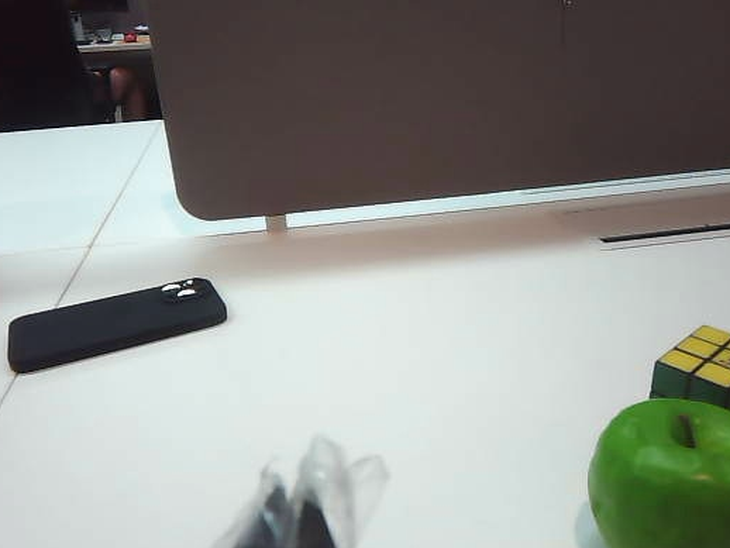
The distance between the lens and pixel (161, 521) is 33.3 cm.
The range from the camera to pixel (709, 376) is 32.8 cm.
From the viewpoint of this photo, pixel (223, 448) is 38.3 cm away.
